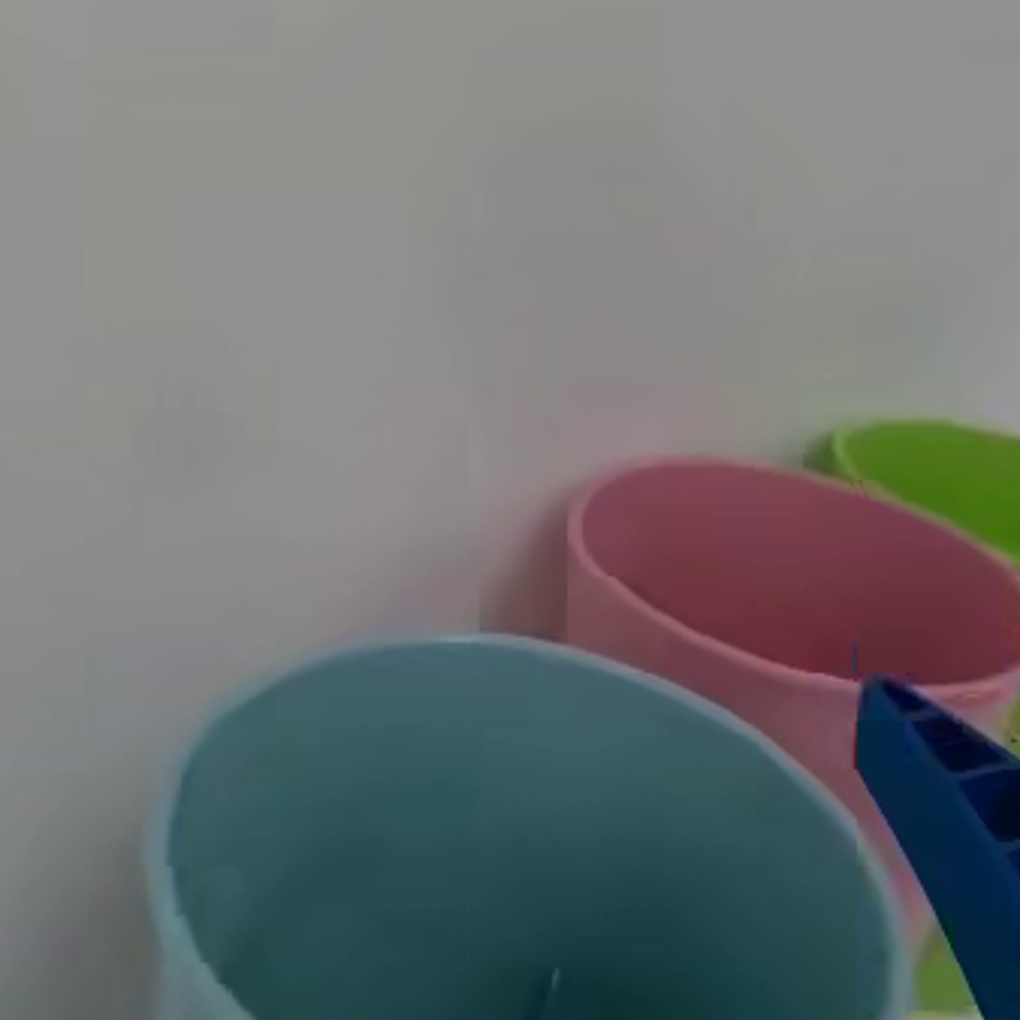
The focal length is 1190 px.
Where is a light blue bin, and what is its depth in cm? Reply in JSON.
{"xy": [451, 991], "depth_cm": 37.5}
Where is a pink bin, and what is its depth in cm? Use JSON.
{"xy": [761, 596], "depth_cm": 51.3}
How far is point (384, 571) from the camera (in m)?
0.420
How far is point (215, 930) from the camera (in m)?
0.315
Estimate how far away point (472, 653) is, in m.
0.342
